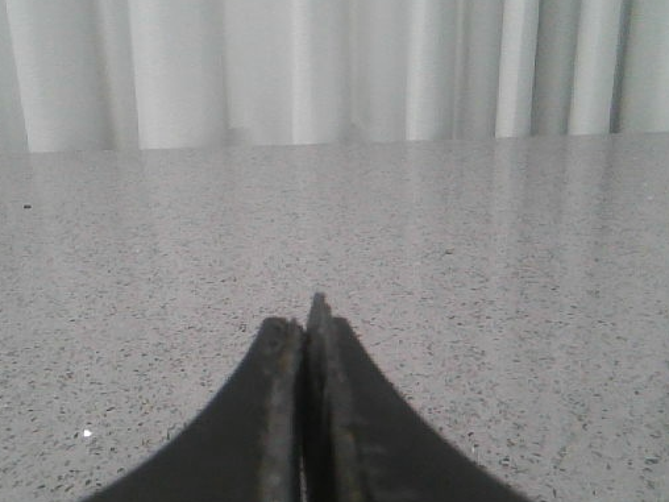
The estimated depth of the point at (113, 394) from the camera is 11 inches.
A straight line from the point at (113, 394) to the point at (585, 278) would be 11 inches long.
The point at (345, 362) and the point at (336, 236) are 15 inches apart.
The segment joining the point at (104, 356) and the point at (503, 381) has a length of 8 inches.
As far as I can tell, the point at (104, 356) is 13 inches from the camera.
The camera sees the point at (116, 471) at a depth of 10 inches.
